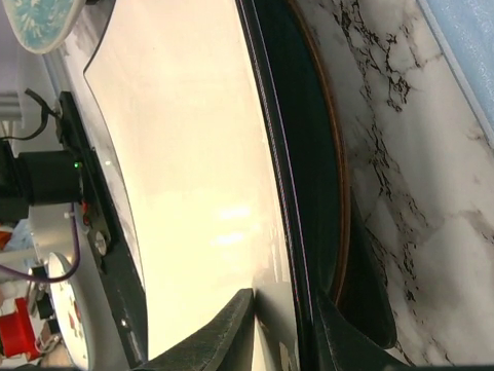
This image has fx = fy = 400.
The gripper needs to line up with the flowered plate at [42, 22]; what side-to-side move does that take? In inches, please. Left: 8.2 inches
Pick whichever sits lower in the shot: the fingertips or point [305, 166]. The fingertips
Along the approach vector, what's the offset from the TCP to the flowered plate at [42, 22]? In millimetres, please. Approx. 282 millimetres
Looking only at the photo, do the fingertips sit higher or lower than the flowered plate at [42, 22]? Lower
